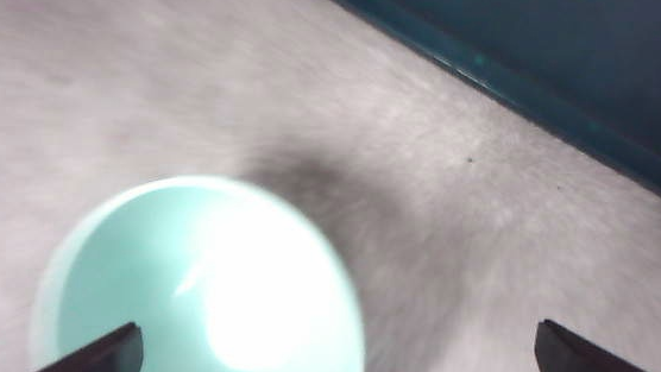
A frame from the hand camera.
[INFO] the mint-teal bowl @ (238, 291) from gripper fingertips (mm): 122
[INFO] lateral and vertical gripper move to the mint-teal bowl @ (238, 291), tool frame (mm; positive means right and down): (-45, 47)
